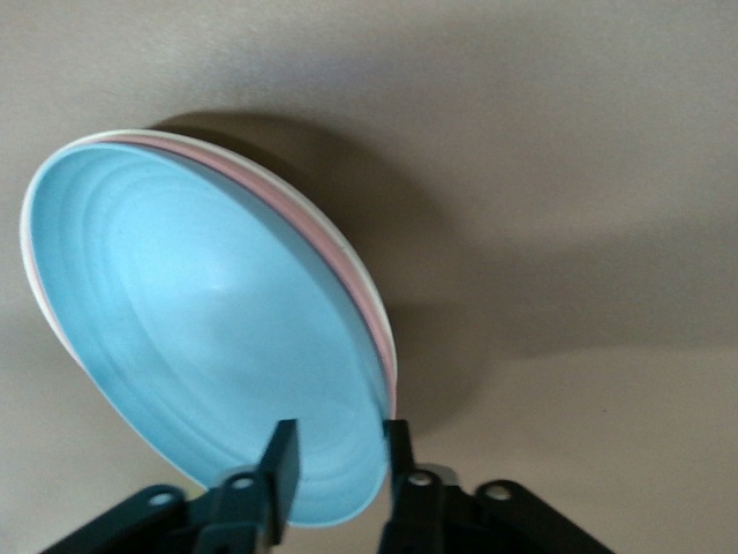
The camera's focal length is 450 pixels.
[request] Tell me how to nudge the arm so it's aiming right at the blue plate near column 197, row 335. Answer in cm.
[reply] The sideways and vertical offset from the gripper's axis to the blue plate near column 197, row 335 is 8.0cm to the left and 2.2cm up.
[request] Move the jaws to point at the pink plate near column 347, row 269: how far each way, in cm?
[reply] Relative to where the gripper currently aims, the pink plate near column 347, row 269 lies 0.2cm to the right and 6.4cm up.
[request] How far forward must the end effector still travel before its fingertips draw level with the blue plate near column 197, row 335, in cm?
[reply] Moving straight along its axis, the tool tip reaches the level of the blue plate near column 197, row 335 after 7.5cm.
